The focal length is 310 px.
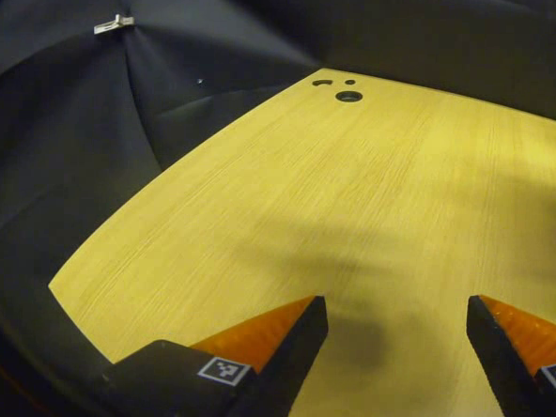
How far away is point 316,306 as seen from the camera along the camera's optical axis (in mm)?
146

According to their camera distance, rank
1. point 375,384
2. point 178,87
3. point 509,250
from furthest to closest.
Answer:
point 178,87, point 509,250, point 375,384

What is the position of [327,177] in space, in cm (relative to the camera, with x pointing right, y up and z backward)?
(6.3, 4.5, -38.3)

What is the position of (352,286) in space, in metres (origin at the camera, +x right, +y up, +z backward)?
(0.065, -0.085, -0.269)

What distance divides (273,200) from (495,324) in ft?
0.98

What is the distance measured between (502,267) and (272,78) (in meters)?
0.65

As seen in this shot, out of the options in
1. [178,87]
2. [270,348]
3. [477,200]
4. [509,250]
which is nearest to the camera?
[270,348]

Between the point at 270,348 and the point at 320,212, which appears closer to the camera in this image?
the point at 270,348

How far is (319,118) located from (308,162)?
0.14m

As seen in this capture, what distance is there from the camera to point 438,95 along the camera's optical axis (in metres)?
0.51

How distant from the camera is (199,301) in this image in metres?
0.28

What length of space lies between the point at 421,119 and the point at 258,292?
41.2 cm

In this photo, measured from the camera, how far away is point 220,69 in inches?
25.90

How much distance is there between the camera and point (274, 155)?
435 mm

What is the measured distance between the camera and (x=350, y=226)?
32.0 cm

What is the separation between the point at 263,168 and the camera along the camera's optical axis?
41.8 centimetres

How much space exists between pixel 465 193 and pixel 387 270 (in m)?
0.16

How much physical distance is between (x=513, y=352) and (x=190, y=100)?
786 mm

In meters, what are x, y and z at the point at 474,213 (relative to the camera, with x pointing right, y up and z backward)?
(0.225, -0.012, -0.295)

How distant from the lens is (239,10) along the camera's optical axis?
1.860 feet

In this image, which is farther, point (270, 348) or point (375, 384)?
point (375, 384)

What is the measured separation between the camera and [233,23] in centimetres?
58.5

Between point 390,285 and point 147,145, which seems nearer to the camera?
point 390,285
